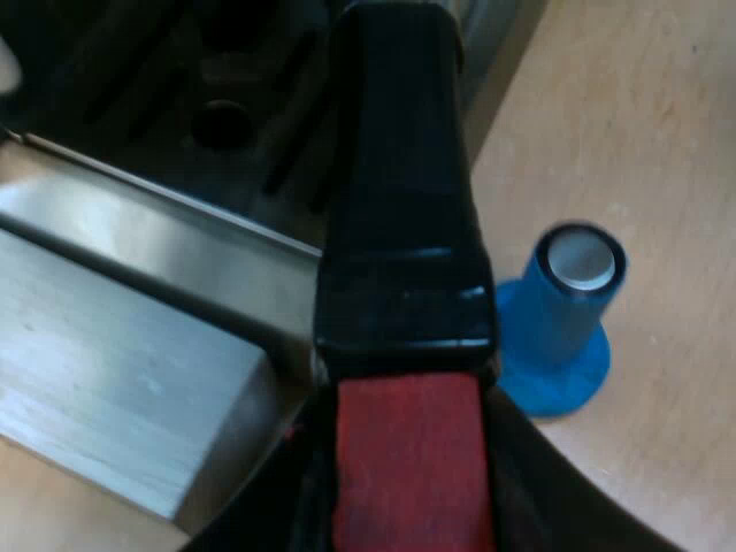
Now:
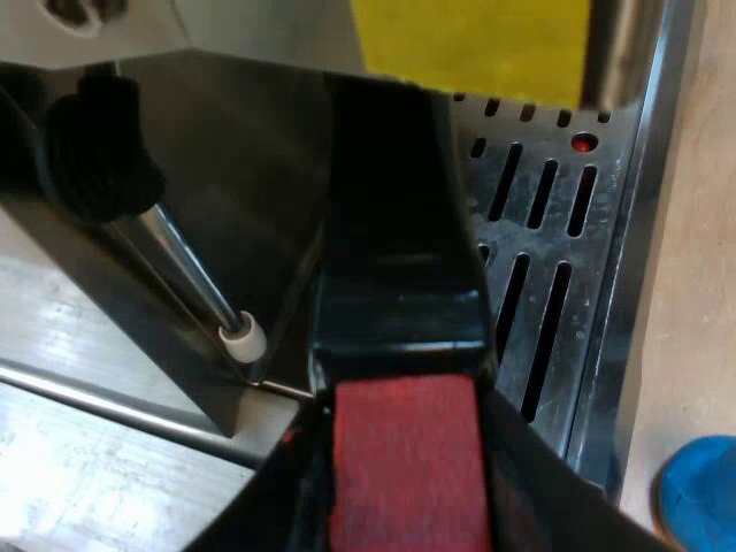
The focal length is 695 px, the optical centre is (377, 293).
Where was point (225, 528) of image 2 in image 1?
on the gripper
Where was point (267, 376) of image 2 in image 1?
[34, 129]
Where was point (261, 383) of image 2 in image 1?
[23, 136]
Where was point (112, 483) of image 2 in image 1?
out of view
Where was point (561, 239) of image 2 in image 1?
hidden
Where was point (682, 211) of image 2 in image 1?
[556, 63]
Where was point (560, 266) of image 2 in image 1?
hidden
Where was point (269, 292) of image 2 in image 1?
[45, 30]
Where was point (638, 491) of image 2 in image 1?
hidden
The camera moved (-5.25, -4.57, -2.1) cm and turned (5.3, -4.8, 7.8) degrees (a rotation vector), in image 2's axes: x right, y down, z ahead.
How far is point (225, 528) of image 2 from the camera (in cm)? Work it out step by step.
Match in image 1: it moves with the camera, so can't triangulate
Estimated depth ≈ 7.8 cm
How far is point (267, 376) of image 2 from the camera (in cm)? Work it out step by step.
Match in image 1: (34, 129)
Lens distortion: small
With the camera's turn undone = (34, 129) rotated by (-5.3, 4.8, -7.8) degrees = (94, 242)
Disparity in x = 94 − 267 = -173 px
Pixels from centre = 94 − 377 = -283 px
Depth = (focal length × move right − pixels from centre × move ahead) / disparity = (695 × (-5.25) − (-283) × (-2.1)) / (-173) = (-3648.75 − 594.3) / (-173) = -4243.05 / (-173) = 24.5 cm
